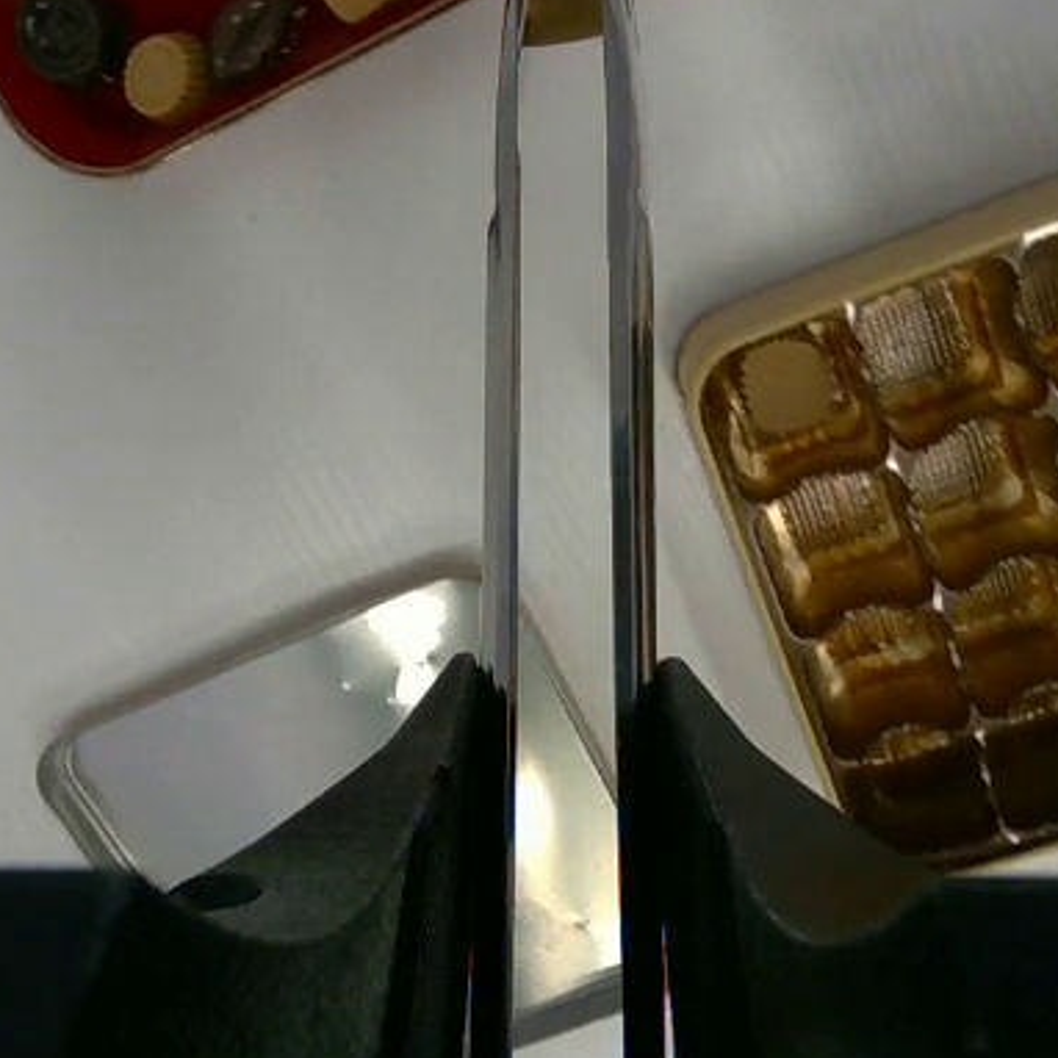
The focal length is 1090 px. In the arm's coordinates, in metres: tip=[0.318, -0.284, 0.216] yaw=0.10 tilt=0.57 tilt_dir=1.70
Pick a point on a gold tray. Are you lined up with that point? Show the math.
Gold tray: at (951, 247)
Where the gripper would land: (584, 413)
Error right in the image ≈ 0.094 m
Error up in the image ≈ 0.053 m
Image right, in the arm's axes = (cos(yaw), sin(yaw)) = (cos(0.10), sin(0.10)) = (0.995, 0.100)
Image up, in the arm's axes = (-sin(yaw), cos(yaw)) = (-0.100, 0.995)
Move = error right * image right + error up * image up = 0.094 * (0.995, 0.100) + 0.053 * (-0.100, 0.995) = (0.088, 0.062) m
New position = tip + move = (0.318, -0.284) + (0.088, 0.062) = (0.406, -0.222) m
Length of the move = sqrt(0.088^2 + 0.062^2) = 0.108 m
Lined up (within 0.02 m)? 0.108 >= 0.02, so no
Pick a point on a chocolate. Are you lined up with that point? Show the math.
Chocolate: at (261, 31)
Where the gripper would land: (584, 413)
Error right in the image ≈ -0.088 m
Error up in the image ≈ 0.107 m
Image right, in the arm's axes = (cos(yaw), sin(yaw)) = (cos(0.10), sin(0.10)) = (0.995, 0.100)
Image up, in the arm's axes = (-sin(yaw), cos(yaw)) = (-0.100, 0.995)
Move = error right * image right + error up * image up = -0.088 * (0.995, 0.100) + 0.107 * (-0.100, 0.995) = (-0.098, 0.098) m
New position = tip + move = (0.318, -0.284) + (-0.098, 0.098) = (0.220, -0.186) m
Length of the move = sqrt((-0.098)^2 + 0.098^2) = 0.139 m
Lined up (within 0.02 m)? 0.139 >= 0.02, so no
